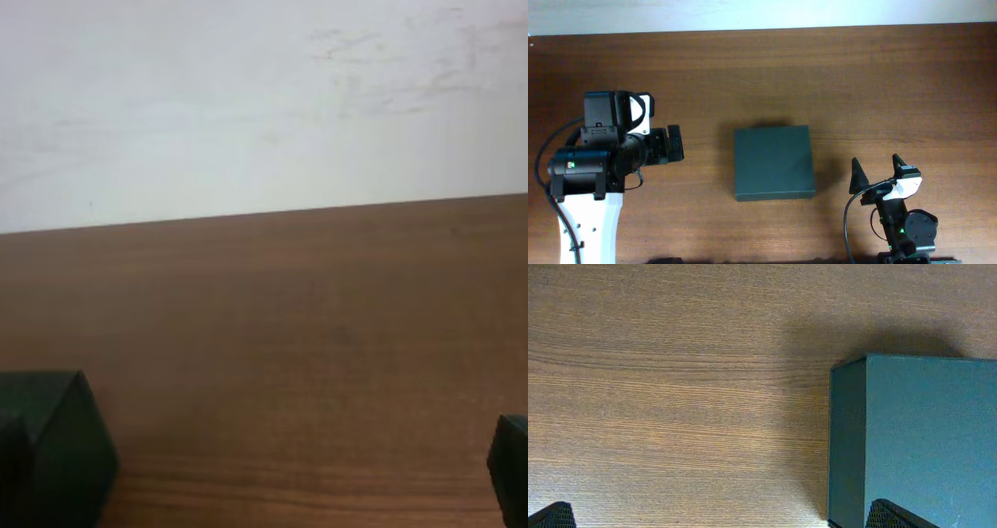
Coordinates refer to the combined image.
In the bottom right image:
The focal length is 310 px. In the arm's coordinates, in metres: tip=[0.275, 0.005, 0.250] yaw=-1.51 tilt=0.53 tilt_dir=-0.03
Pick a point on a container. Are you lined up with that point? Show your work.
Container: pixel (942, 445)
Where the gripper would land: (710, 452)
Offset right in the picture ≈ 0.217 m
Offset up in the picture ≈ 0.013 m
Picture right, in the arm's axes = (cos(yaw), sin(yaw)) = (cos(-1.51), sin(-1.51)) = (0.061, -0.998)
Picture up, in the arm's axes = (-sin(yaw), cos(yaw)) = (0.998, 0.061)
Move = offset right * picture right + offset up * picture up = 0.217 * (0.061, -0.998) + 0.013 * (0.998, 0.061) = (0.026, -0.216) m
Target = tip + move = (0.275, 0.005) + (0.026, -0.216) = (0.301, -0.211) m
Length of the move = sqrt(0.026^2 + (-0.216)^2) = 0.218 m
Lined up (within 0.02 m)? 0.218 >= 0.02, so no
